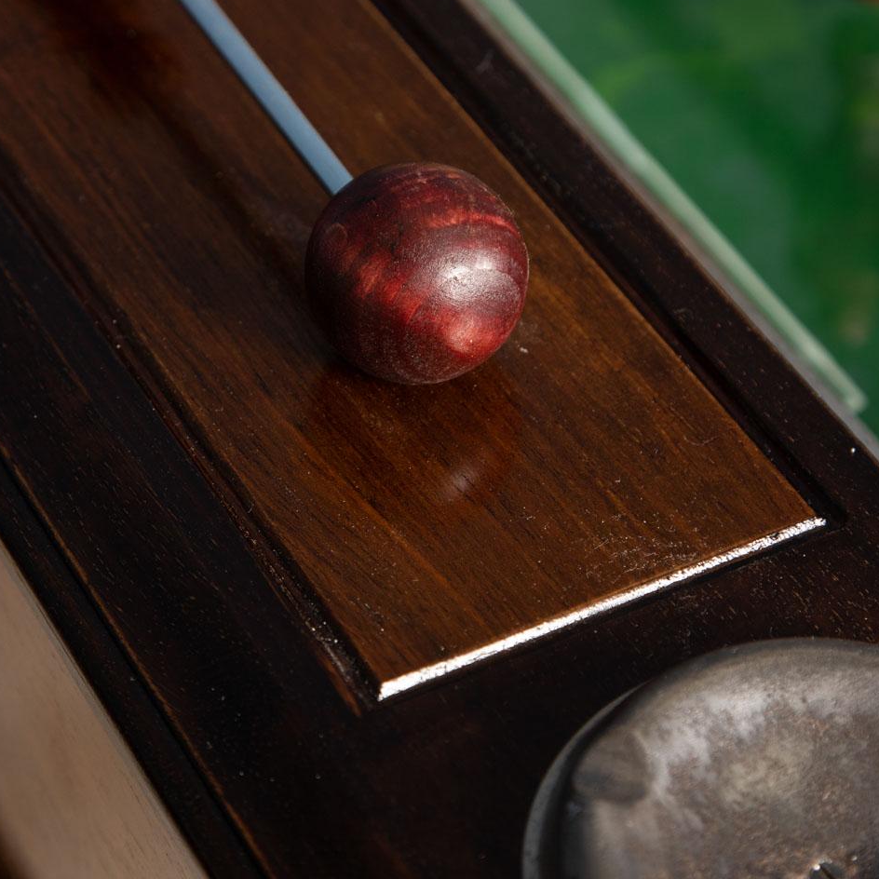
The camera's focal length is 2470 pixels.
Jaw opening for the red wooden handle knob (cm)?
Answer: Best guess: 3.3 centimeters.
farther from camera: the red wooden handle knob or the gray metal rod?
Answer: The gray metal rod sits farther back.
